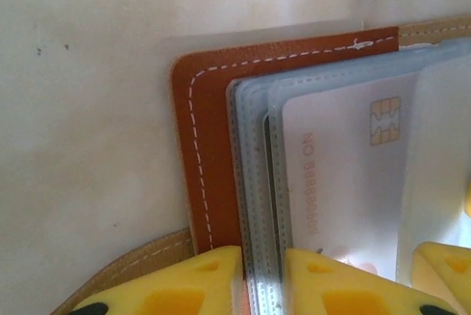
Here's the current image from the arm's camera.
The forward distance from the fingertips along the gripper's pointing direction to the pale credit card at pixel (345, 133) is 1.3 centimeters.
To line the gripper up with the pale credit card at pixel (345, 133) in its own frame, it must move 3.0 centimeters up.
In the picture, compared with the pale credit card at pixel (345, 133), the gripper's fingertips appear lower.
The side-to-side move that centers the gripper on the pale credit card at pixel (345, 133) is 2.0 centimeters right.
